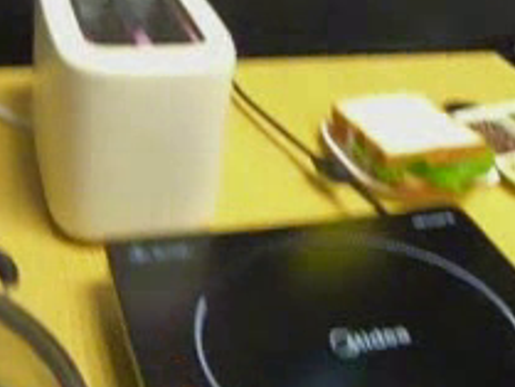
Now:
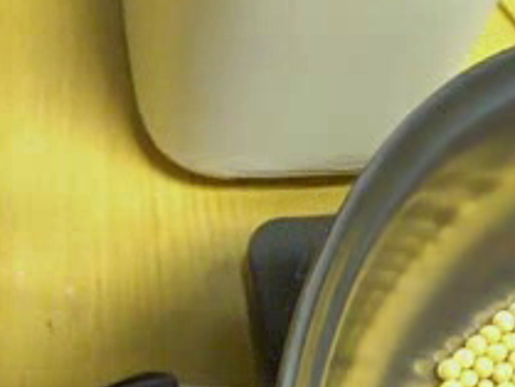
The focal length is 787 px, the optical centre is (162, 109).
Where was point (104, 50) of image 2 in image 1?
[28, 186]
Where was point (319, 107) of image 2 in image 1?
[132, 197]
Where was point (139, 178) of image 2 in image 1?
[53, 247]
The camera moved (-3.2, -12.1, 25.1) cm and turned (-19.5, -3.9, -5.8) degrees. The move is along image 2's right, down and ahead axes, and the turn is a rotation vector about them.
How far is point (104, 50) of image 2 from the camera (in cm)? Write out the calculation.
Match in image 1: (28, 186)
Lens distortion: too large to triangulate
Depth ≈ 38.1 cm
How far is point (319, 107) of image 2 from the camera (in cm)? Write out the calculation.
Match in image 1: (132, 197)
Lens distortion: too large to triangulate
Depth ≈ 29.0 cm
